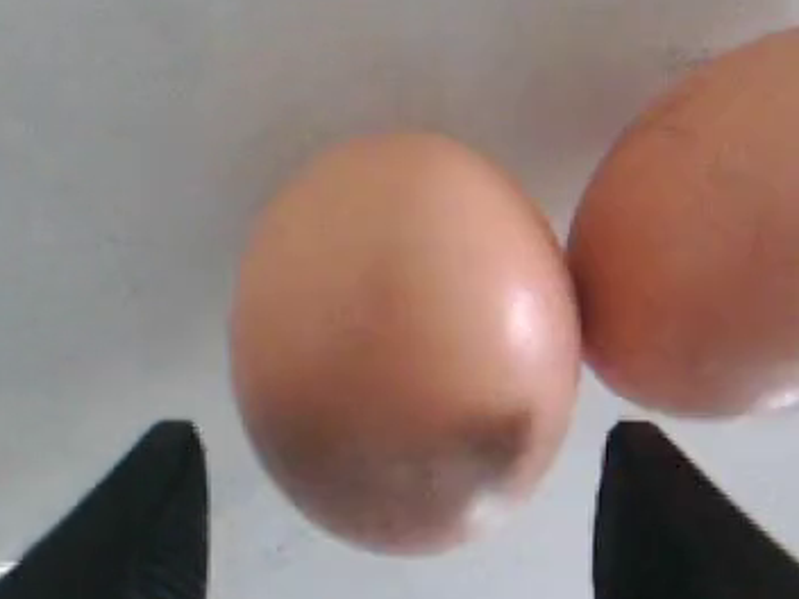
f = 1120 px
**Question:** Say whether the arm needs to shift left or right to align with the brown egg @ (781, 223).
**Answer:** Right.

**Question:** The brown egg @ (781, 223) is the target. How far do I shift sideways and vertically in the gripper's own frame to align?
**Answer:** Move 41 mm to the right and 26 mm up.

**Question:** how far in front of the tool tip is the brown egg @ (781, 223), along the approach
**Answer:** Close to 15 mm.

